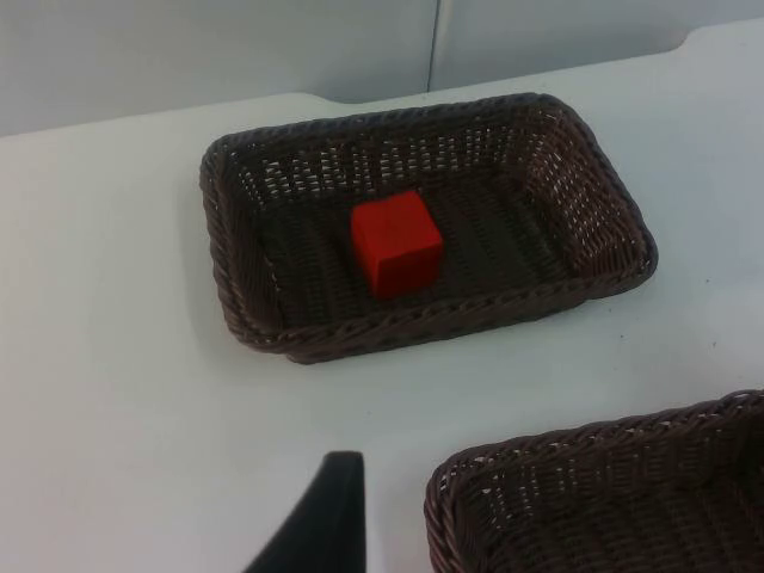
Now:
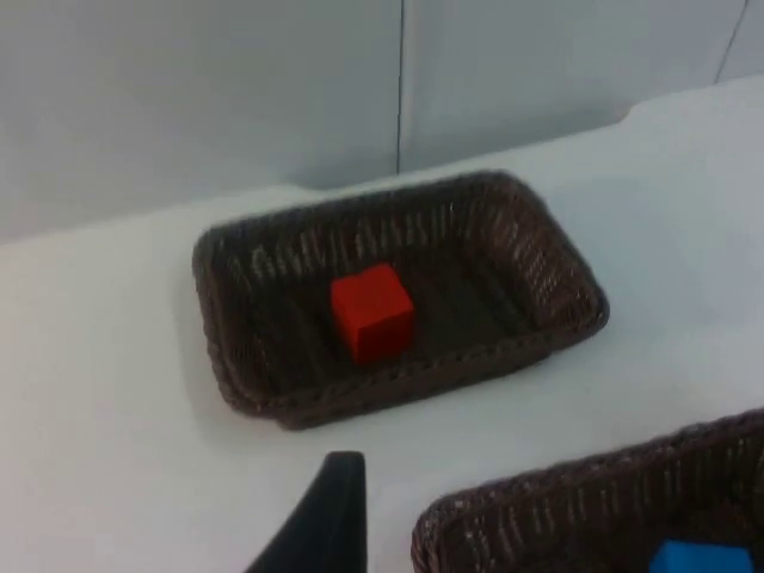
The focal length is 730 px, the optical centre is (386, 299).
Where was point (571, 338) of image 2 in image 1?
[613, 286]
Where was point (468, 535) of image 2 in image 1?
[486, 491]
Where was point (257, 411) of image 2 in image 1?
[265, 344]
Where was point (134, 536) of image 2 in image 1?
[128, 465]
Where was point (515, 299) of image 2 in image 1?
[550, 237]
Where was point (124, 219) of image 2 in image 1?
[129, 120]
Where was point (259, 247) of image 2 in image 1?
[274, 161]
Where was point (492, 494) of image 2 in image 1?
[516, 452]
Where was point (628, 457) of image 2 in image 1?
[667, 421]
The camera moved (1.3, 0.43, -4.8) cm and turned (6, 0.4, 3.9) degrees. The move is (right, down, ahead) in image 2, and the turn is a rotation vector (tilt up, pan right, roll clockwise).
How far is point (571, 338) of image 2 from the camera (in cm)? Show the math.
Match in image 1: (613, 286)
Lens distortion: small
With the camera's turn undone = (613, 286) rotated by (-6, -0.4, -3.9) degrees = (609, 347)
Disparity in x = 609 - 571 = 38 px
Pixels from centre = 609 - 386 = 223 px
Depth = (focal length * move right - pixels from centre * move ahead) / disparity = (730 * 1.3 - 223 * (-4.8)) / 38 = (949 - (-1070.4)) / 38 = 2019.4 / 38 = 53.1 cm
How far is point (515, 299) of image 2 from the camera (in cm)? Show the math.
Match in image 1: (550, 237)
Lens distortion: small
With the camera's turn undone = (550, 237) rotated by (-6, -0.4, -3.9) degrees = (542, 303)
Disparity in x = 542 - 515 = 27 px
Pixels from centre = 542 - 386 = 156 px
Depth = (focal length * move right - pixels from centre * move ahead) / disparity = (730 * 1.3 - 156 * (-4.8)) / 27 = (949 - (-748.8)) / 27 = 1697.8 / 27 = 62.9 cm
